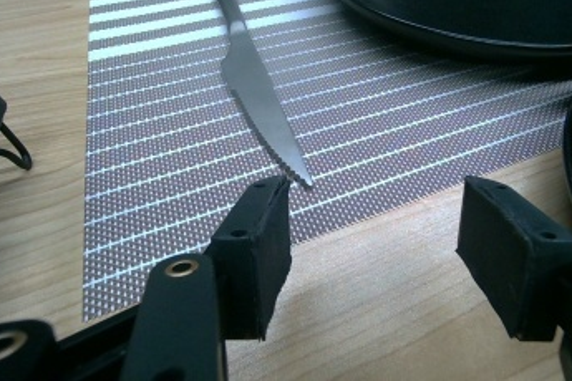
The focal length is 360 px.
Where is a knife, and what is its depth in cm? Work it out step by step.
Pixel: (259, 90)
Edge pixels: (234, 96), (271, 81)
Size in the image = √((271 − 234)² + (96 − 81)²) = 40 px
Real size ≈ 2.0 cm
Depth = focal length × real size ÷ size in the image = 360 × 2.0 ÷ 40 = 18.0 cm
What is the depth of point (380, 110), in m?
0.174
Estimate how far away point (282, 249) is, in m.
0.090
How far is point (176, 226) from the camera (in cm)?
13.2
